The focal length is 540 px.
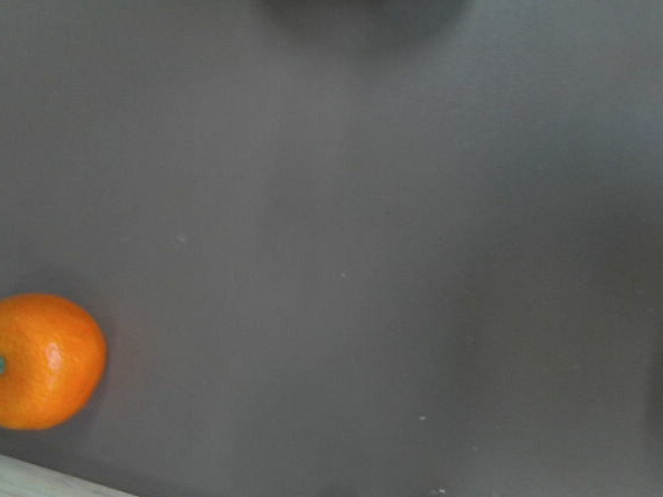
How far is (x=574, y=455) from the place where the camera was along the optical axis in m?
0.285

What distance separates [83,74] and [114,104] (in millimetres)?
30

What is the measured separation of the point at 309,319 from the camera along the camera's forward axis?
1.030 feet

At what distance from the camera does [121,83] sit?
34.4cm

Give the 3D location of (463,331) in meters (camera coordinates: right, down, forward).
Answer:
(0.074, 0.046, 0.299)

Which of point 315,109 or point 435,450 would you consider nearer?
point 435,450

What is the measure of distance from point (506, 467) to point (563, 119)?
19.4cm

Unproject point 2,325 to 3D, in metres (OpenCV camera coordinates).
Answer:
(-0.170, 0.040, 0.283)

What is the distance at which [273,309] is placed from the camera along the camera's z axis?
31.8 centimetres

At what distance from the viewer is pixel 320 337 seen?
0.312m

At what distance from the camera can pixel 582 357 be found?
28.8cm

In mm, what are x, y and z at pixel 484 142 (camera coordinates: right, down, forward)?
(87, -60, 305)

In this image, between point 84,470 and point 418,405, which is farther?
point 84,470

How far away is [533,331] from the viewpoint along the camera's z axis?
293 mm

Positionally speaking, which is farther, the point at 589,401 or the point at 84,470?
the point at 84,470

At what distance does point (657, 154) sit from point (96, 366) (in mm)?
332

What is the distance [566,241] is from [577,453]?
0.114 metres

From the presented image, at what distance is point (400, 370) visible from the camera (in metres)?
0.303

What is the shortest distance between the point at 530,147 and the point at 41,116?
303 millimetres

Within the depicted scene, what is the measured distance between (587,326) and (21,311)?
11.90 inches

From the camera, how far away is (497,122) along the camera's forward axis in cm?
30.5
